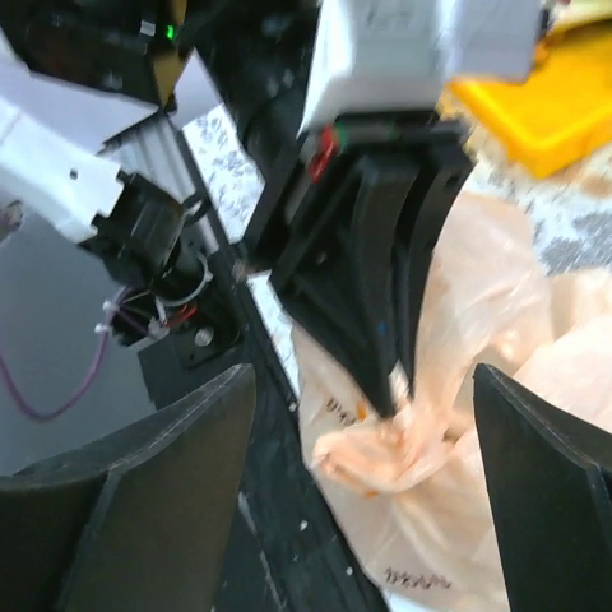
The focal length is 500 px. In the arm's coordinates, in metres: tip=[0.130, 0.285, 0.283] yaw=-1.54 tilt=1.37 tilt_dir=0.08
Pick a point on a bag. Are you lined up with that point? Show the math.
Bag: at (402, 485)
Spot straight below the gripper: (417, 444)
Gap right in the picture ≈ -0.007 m
Gap up in the picture ≈ -0.018 m
Picture right, in the arm's axes = (cos(yaw), sin(yaw)) = (cos(-1.54), sin(-1.54)) = (0.031, -1.000)
Picture up, in the arm's axes = (-sin(yaw), cos(yaw)) = (1.000, 0.031)
Move = gap right * picture right + gap up * picture up = -0.007 * (0.031, -1.000) + (-0.018) * (1.000, 0.031) = (-0.018, 0.006) m
Goal = tip + move = (0.130, 0.285) + (-0.018, 0.006) = (0.112, 0.291) m
Distance to move = sqrt((-0.018)^2 + 0.006^2) = 0.019 m
Lined up (within 0.02 m)? 0.019 < 0.02, so yes
